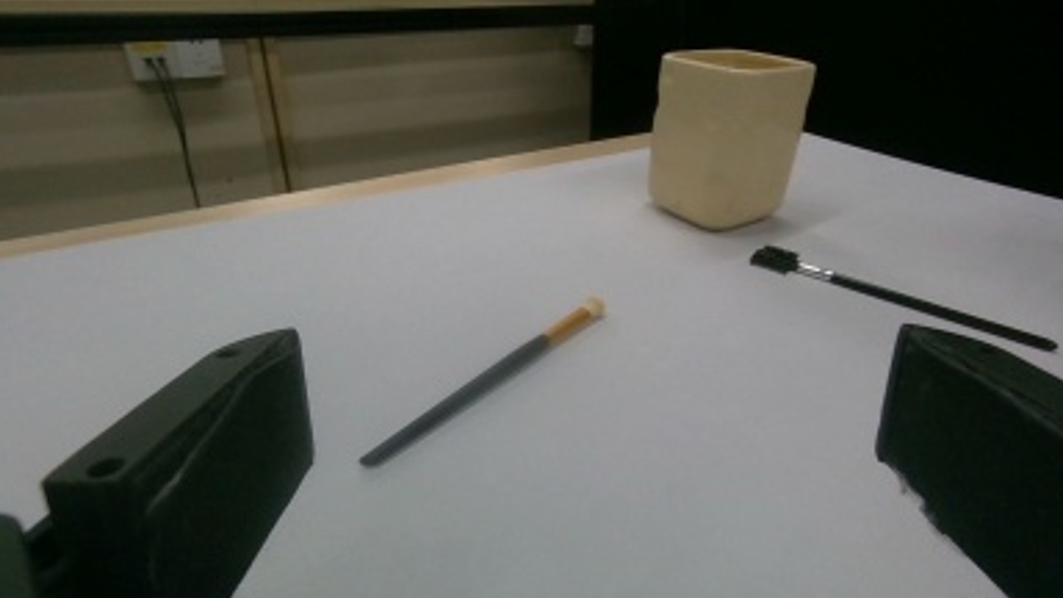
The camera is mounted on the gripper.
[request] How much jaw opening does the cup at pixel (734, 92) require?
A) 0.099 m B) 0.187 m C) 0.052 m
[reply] A) 0.099 m
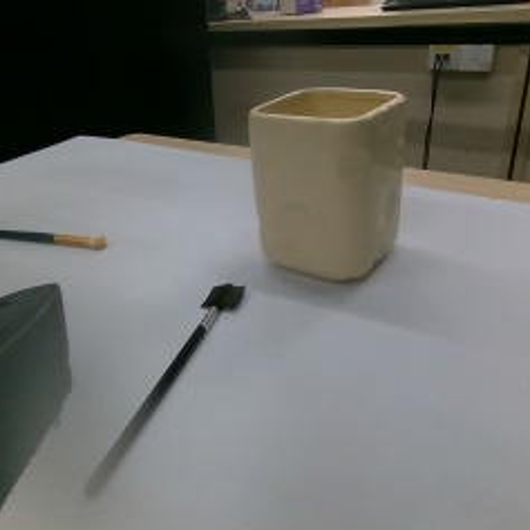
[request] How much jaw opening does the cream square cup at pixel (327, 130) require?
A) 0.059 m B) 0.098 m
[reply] B) 0.098 m
